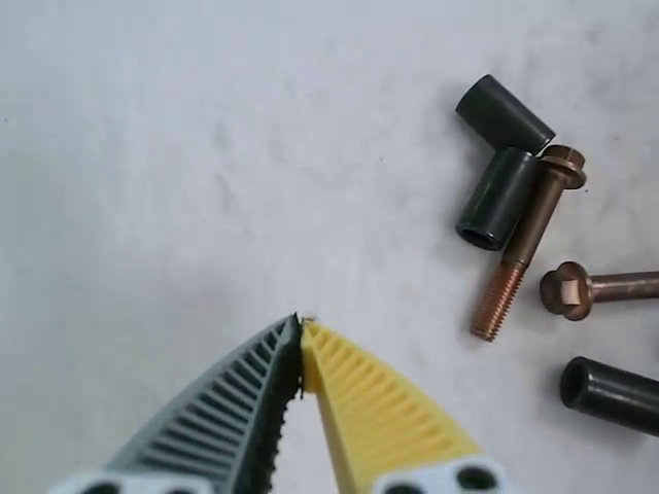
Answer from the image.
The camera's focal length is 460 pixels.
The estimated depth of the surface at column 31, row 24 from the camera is 0.203 meters.
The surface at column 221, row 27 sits 0.199 meters from the camera.
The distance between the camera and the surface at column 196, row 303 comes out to 0.173 meters.
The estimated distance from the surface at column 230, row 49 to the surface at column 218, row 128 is 0.036 meters.
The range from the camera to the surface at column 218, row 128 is 0.189 meters.
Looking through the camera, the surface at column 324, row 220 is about 0.179 meters away.
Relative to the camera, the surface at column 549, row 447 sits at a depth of 0.157 meters.
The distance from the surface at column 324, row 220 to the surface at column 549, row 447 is 0.111 meters.
